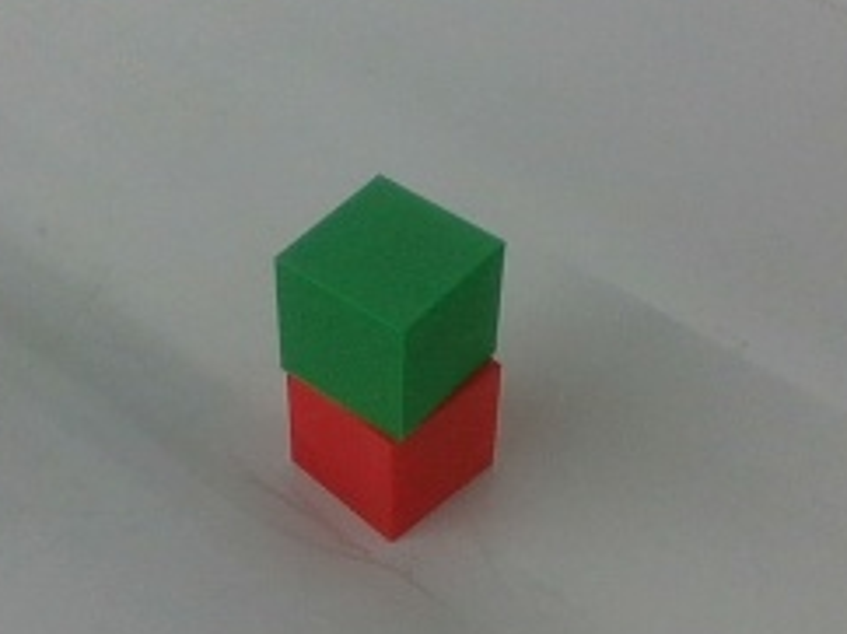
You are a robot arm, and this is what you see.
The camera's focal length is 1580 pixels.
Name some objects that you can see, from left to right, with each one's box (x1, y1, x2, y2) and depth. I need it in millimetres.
green cube: [276, 175, 504, 438], 455 mm
red cube: [287, 361, 500, 539], 507 mm

